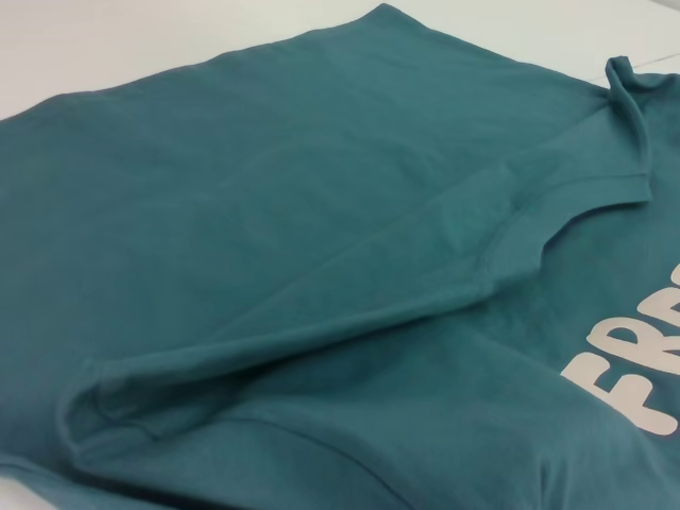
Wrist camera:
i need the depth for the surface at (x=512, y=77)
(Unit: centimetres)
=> 54.9
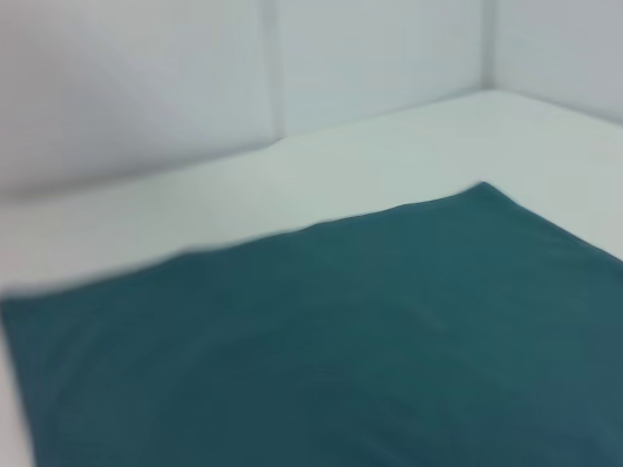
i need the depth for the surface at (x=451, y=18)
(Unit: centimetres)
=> 104.4
